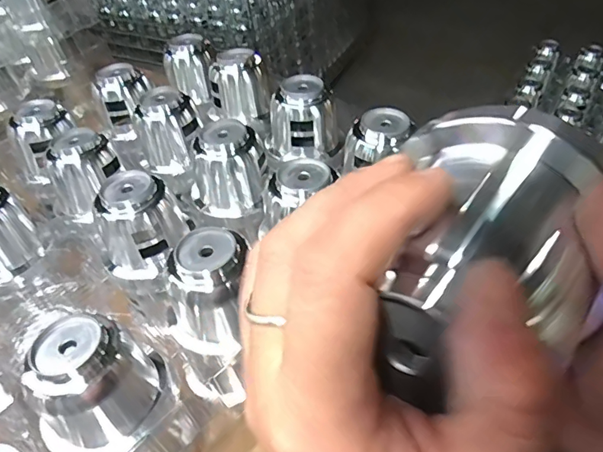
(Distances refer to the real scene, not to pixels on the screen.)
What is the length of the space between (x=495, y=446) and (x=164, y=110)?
0.49 m

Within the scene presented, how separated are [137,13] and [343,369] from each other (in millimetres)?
2308

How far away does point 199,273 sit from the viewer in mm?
340

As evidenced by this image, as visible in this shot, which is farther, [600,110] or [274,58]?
[274,58]

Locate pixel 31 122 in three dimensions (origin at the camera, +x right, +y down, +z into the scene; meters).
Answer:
(-0.298, -0.114, 0.528)

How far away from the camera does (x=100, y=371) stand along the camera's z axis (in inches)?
12.26

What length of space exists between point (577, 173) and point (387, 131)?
0.31 m

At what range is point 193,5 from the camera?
2.11m

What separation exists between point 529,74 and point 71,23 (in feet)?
3.85

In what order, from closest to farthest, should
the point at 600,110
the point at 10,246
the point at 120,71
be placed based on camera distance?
the point at 10,246 → the point at 120,71 → the point at 600,110

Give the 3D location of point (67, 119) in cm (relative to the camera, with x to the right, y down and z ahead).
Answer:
(-26.9, -12.3, 55.1)

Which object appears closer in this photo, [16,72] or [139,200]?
[139,200]

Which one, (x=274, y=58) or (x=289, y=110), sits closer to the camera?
(x=289, y=110)

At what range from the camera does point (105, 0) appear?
2227 millimetres

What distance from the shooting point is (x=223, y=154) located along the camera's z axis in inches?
17.71

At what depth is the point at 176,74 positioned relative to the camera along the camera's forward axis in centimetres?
63.6

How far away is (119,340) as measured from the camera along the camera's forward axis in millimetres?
317

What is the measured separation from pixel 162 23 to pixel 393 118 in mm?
1781

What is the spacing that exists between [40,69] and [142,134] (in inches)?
13.59

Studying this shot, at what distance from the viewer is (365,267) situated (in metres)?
0.10

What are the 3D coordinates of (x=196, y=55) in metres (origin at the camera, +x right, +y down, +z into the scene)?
(-0.140, -0.228, 0.638)

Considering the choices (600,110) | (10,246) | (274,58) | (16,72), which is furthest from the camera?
(274,58)

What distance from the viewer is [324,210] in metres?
0.13
